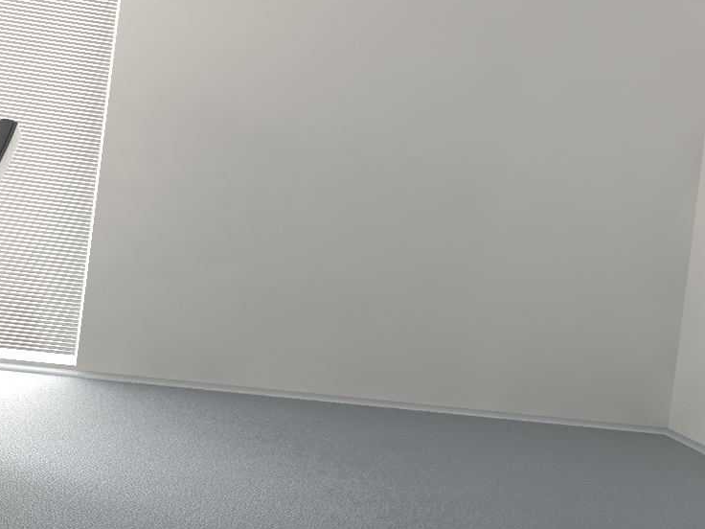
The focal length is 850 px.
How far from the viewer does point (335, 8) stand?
428 cm

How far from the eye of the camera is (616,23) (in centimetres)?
443

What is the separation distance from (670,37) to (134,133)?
9.32ft

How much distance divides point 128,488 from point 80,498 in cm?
17

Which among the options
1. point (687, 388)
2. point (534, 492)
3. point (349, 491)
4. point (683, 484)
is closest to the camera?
point (349, 491)

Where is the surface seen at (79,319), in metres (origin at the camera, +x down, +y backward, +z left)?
(0.27, -4.27, 1.36)

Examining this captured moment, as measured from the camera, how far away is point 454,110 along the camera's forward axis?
4358 millimetres

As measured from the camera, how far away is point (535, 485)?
3.14 meters

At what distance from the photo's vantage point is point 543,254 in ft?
14.5

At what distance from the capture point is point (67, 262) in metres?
4.26

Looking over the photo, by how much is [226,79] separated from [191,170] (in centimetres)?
49

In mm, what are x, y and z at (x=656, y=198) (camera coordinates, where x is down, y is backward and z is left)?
(-352, -4490, -1629)

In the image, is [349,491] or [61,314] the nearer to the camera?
[349,491]

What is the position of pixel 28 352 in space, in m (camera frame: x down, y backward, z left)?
(0.44, -4.32, 1.62)

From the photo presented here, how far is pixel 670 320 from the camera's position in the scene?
452cm

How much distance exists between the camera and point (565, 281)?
4.45m

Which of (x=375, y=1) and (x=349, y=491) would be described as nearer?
(x=349, y=491)

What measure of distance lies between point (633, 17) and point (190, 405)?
3.01m

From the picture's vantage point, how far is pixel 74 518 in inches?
88.8

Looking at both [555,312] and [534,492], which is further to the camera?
[555,312]

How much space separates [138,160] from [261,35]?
0.87m

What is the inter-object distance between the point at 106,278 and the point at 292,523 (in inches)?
85.8

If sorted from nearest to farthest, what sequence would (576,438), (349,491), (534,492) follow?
1. (349,491)
2. (534,492)
3. (576,438)
